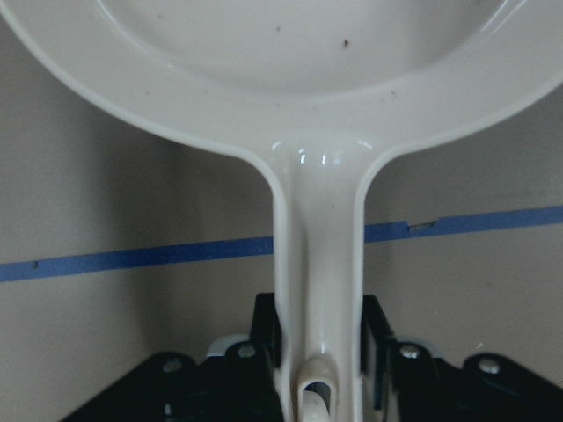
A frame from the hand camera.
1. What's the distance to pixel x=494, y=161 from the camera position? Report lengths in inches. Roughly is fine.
8 inches
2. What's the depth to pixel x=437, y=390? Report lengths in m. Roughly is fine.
0.09 metres
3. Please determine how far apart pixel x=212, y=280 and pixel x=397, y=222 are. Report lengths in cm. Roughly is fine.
10 centimetres
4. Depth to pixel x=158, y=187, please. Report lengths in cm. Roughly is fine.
20 centimetres
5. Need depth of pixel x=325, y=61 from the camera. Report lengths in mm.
171 millimetres
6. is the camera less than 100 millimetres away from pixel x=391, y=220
No
